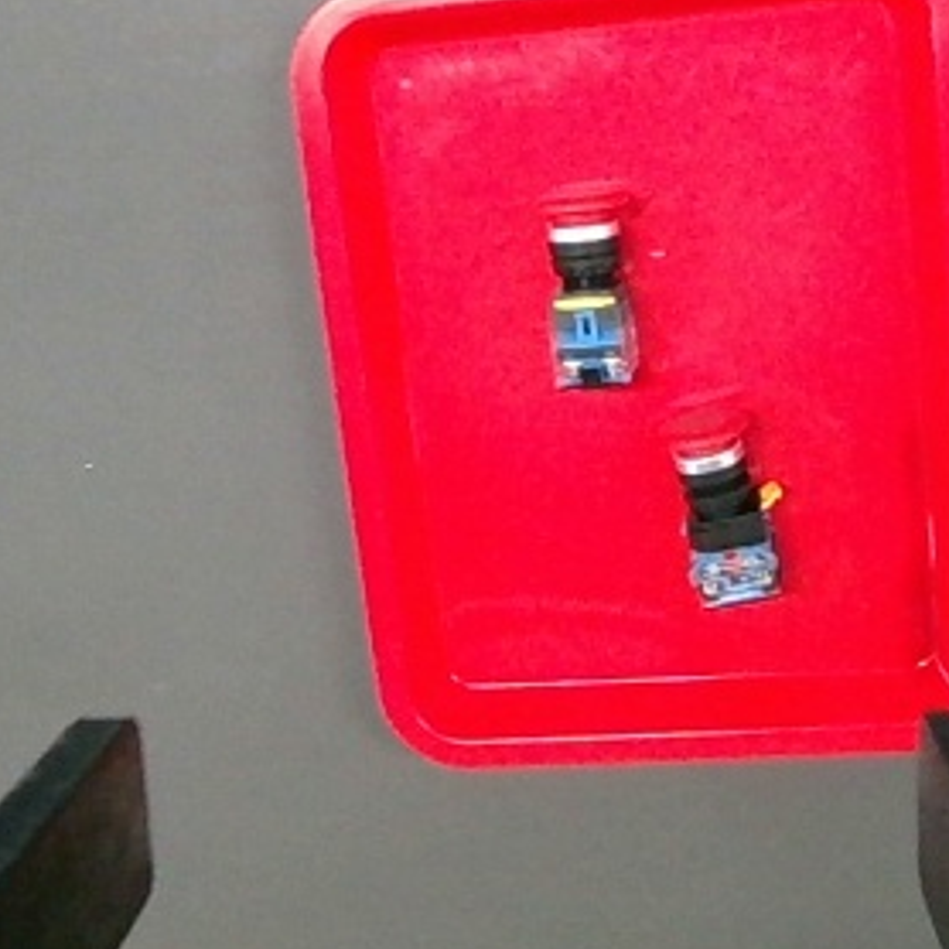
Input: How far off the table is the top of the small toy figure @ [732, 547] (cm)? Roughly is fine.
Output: ~3 centimeters.
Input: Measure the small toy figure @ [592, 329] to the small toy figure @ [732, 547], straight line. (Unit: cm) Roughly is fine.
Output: ~11 centimeters.
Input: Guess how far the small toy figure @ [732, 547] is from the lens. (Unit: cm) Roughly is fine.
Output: ~54 centimeters.
